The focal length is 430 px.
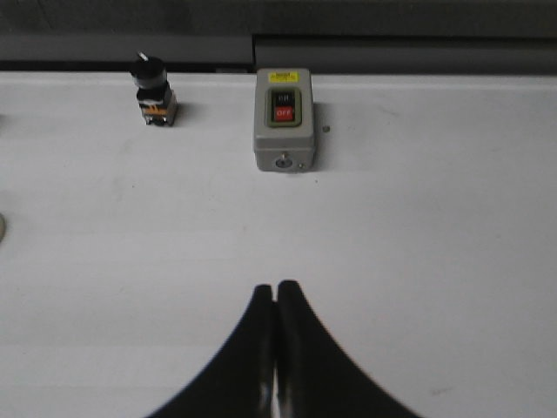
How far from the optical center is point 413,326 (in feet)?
1.102

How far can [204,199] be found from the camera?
413mm

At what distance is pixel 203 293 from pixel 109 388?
3.73 inches

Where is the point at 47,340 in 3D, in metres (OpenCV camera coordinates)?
(-0.177, 0.110, 0.336)

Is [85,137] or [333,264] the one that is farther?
[85,137]

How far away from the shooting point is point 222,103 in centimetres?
49.1

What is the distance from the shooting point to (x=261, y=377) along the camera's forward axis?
0.070 metres

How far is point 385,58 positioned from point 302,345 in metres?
0.479

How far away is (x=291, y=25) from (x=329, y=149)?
13.7cm

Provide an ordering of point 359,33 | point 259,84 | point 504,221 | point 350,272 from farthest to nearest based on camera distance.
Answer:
point 359,33 → point 259,84 → point 504,221 → point 350,272

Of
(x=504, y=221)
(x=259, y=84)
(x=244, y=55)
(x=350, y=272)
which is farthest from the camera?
(x=244, y=55)

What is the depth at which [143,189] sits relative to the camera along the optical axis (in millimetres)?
421

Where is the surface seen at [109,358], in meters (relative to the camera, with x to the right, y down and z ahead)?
(-0.126, 0.121, 0.328)

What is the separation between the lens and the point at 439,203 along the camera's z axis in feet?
1.327

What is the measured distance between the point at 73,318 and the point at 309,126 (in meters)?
0.258

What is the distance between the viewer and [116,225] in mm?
396

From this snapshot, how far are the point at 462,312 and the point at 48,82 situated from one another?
0.507m

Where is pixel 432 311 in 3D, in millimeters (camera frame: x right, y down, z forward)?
(125, 89, 343)

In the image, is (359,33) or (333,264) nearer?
(333,264)

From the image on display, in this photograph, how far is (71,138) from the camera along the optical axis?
0.462 m

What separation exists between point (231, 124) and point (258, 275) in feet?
0.604

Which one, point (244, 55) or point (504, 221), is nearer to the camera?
point (504, 221)

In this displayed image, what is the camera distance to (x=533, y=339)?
329 mm
